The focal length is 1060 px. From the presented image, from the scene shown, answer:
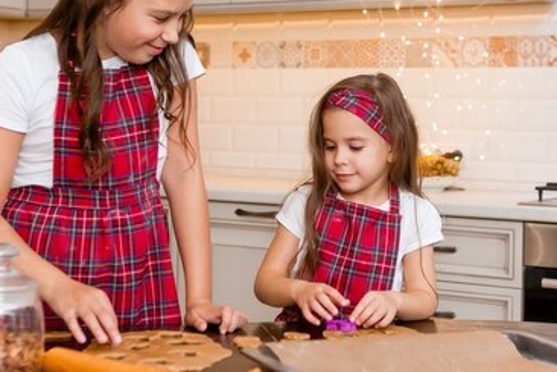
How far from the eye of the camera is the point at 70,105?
1808 mm

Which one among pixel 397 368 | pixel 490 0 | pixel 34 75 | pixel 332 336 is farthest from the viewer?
pixel 490 0

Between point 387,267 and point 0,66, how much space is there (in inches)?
32.1

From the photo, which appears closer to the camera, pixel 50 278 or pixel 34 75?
pixel 50 278

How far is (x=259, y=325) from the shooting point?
1570 mm

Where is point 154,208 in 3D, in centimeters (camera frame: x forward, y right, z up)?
(193, -22, -4)

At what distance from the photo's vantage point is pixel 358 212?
82.3 inches

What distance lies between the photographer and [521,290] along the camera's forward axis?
9.40ft

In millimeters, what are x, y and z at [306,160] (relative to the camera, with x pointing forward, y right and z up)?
(3832, 102, 91)

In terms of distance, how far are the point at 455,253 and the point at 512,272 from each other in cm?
17

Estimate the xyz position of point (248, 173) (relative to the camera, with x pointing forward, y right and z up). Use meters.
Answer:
(3.96, -0.11, 0.05)

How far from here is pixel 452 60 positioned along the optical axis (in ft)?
11.6

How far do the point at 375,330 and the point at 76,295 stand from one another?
0.44 m

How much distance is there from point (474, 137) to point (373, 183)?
4.83ft

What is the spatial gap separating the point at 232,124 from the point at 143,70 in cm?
213

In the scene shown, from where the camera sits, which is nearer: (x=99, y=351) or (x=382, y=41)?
(x=99, y=351)

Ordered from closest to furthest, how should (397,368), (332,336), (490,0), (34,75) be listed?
(397,368) → (332,336) → (34,75) → (490,0)

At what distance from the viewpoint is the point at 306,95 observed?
12.6ft

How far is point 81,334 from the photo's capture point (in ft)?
4.46

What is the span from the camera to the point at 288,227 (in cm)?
210

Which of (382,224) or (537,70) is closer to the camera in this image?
(382,224)

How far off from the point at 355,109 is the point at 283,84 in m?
1.82

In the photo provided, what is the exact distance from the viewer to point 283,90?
387 centimetres
